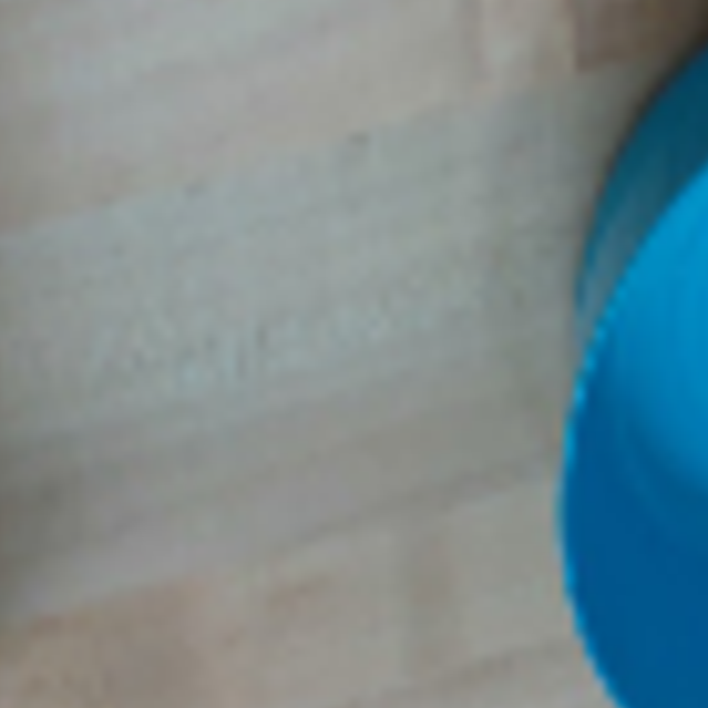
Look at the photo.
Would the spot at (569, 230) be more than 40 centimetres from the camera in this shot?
nope
